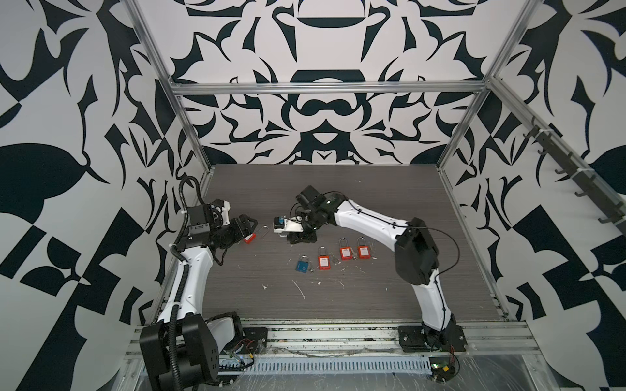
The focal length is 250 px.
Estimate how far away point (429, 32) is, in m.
0.834
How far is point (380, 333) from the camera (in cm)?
77.6
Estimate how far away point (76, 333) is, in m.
0.583
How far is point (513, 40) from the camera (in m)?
0.821
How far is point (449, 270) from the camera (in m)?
0.543
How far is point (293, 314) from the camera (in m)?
0.810
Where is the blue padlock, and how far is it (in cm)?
(302, 266), 89.8 cm
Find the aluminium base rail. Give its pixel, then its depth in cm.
(284, 339), 76.6 cm
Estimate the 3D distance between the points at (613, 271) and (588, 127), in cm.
34.5
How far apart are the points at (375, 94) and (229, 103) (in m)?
0.602
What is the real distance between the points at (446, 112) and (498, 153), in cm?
27.2
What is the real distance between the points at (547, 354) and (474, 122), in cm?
83.9
